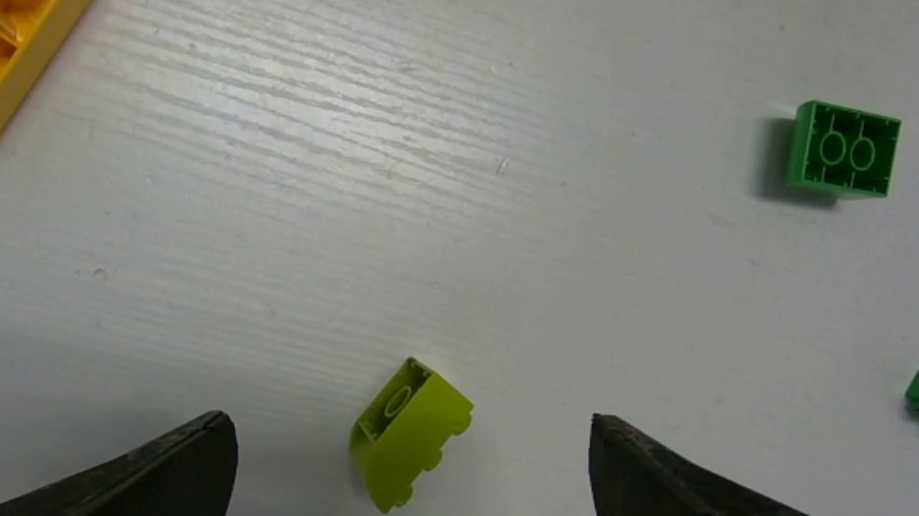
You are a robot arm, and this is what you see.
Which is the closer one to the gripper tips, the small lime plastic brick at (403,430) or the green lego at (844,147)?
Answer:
small lime plastic brick
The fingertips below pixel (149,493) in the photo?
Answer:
no
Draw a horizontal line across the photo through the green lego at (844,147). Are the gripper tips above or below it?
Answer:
below
